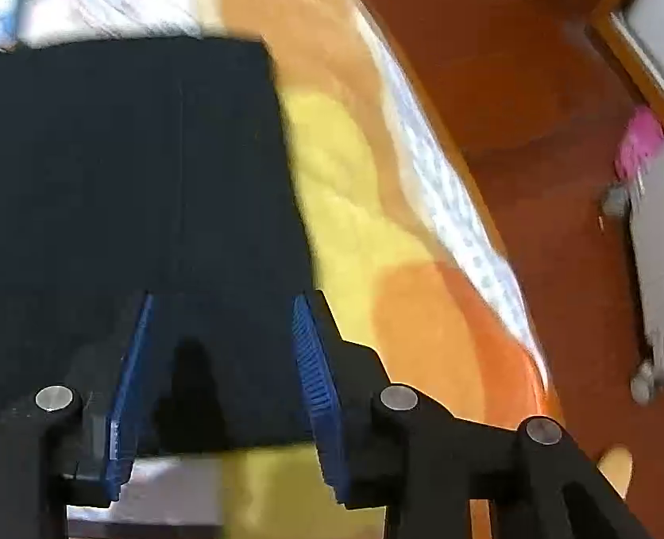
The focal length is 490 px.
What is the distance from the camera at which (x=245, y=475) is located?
14.9 cm

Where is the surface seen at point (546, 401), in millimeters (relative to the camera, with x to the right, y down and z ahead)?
(101, 63, 207)

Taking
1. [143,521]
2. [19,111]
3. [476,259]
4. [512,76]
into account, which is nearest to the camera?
[143,521]

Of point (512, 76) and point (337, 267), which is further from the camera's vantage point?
point (512, 76)

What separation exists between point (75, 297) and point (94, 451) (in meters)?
0.094

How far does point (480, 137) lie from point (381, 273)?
30.75 inches

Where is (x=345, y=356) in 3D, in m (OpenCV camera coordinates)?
(0.003, 0.017, 0.096)

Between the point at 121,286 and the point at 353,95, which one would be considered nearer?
the point at 121,286

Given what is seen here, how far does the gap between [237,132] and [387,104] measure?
10.8cm

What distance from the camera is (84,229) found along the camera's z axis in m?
0.156

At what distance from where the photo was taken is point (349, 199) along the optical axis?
0.217m

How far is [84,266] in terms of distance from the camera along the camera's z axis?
0.494 feet

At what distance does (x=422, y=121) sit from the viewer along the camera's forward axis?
1.255 ft

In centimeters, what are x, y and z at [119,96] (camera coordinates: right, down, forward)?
(-8.7, -7.1, 18.0)

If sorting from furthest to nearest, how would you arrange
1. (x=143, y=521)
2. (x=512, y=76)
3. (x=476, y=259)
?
1. (x=512, y=76)
2. (x=476, y=259)
3. (x=143, y=521)

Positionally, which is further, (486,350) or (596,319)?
(596,319)

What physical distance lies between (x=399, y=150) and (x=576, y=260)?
2.285ft

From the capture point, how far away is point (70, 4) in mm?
207

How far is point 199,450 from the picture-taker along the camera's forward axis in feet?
0.476

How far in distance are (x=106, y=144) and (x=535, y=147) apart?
2.934 ft

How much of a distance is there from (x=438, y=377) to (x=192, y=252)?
0.101 meters

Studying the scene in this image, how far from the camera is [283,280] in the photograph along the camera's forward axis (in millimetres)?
169

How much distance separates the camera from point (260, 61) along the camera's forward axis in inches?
8.23
